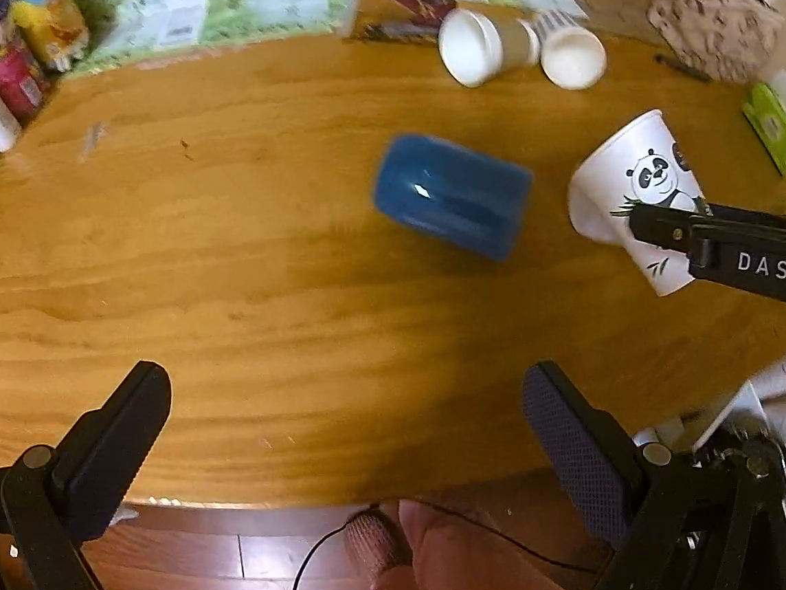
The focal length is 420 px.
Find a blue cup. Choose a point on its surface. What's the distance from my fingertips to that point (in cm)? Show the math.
Where the fingertips would meet: at (341, 354), depth ~ 13.1 cm
Blue cup: at (453, 192), depth ~ 25.6 cm
Forward = object depth - fingertip depth = 25.6 - 13.1 = 12.5 cm
Right of the fingertips ~ 7.0 cm
Down from the fingertips ~ -6.7 cm
Distance = sqrt(forward**2 + right**2 + down**2) = sqrt(12.5**2 + 7.0**2 + (-6.7)**2) = 15.8 cm
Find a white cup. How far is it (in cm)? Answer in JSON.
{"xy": [575, 59], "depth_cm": 36.2}
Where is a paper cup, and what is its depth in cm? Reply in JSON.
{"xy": [479, 47], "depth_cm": 34.1}
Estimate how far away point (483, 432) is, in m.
0.238
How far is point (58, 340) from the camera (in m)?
0.266
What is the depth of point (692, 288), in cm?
27.5
